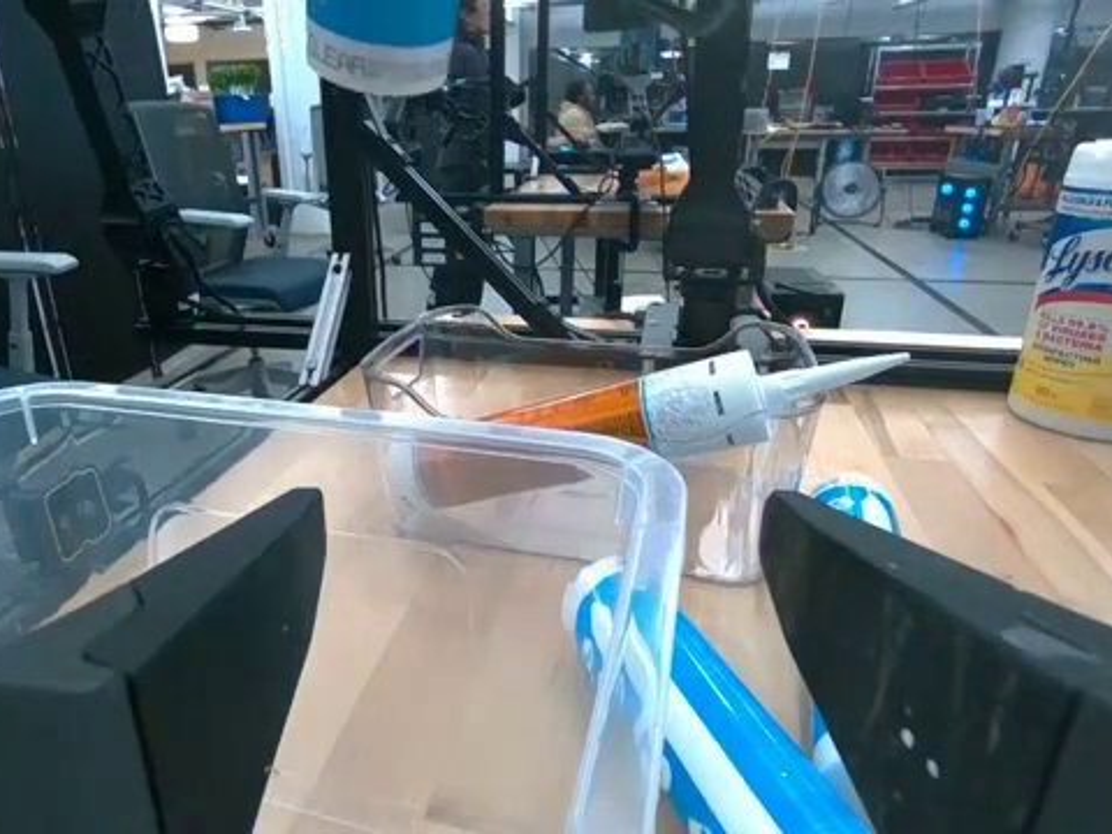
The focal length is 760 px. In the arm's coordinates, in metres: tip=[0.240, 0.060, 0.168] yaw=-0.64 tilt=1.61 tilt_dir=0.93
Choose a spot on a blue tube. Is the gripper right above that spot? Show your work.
Blue tube: pixel (740, 779)
Spot straight below the gripper: below the image
Offset right in the image ≈ 0.076 m
Offset up in the image ≈ 0.096 m
Image right, in the arm's axes = (cos(yaw), sin(yaw)) = (cos(-0.64), sin(-0.64)) = (0.802, -0.597)
Image up, in the arm's axes = (-sin(yaw), cos(yaw)) = (0.597, 0.802)
Move = offset right × image right + offset up × image up = 0.076 × (0.802, -0.597) + 0.096 × (0.597, 0.802) = (0.118, 0.032) m
Target = tip + move = (0.240, 0.060) + (0.118, 0.032) = (0.358, 0.092) m
Length of the move = √(0.118² + 0.032²) = 0.122 m
Lined up (within 0.02 m)? 0.122 ≥ 0.02, so no
